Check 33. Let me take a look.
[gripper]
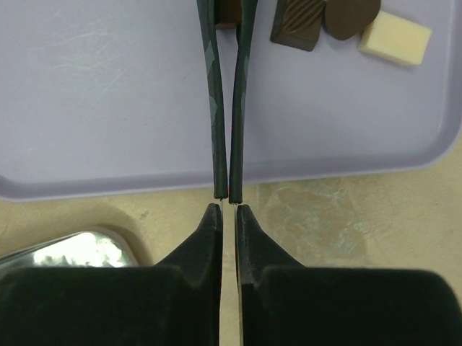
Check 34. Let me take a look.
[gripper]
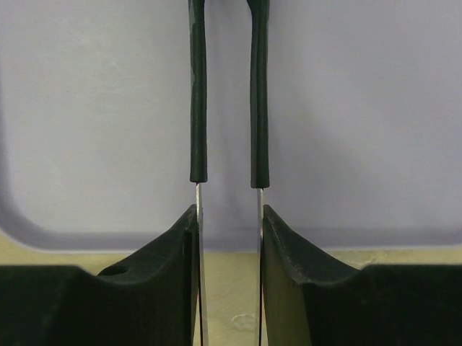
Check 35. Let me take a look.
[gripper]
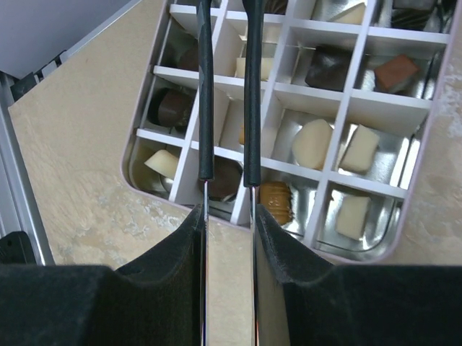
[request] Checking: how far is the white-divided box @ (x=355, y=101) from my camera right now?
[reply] Maybe 179 mm.
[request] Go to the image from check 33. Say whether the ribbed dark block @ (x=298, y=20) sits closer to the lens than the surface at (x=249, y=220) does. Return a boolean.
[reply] false
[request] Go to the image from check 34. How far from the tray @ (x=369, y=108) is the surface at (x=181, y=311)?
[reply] 161 mm or so.
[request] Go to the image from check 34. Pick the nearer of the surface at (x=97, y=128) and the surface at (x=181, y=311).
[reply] The surface at (x=181, y=311) is closest.
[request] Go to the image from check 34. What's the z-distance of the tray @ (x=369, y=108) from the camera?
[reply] Depth: 186 mm.
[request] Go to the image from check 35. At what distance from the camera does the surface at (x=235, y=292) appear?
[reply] The depth is 242 mm.
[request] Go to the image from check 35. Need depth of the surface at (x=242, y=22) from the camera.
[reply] I'd say 207 mm.
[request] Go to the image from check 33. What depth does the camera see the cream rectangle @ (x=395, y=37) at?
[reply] Roughly 180 mm.
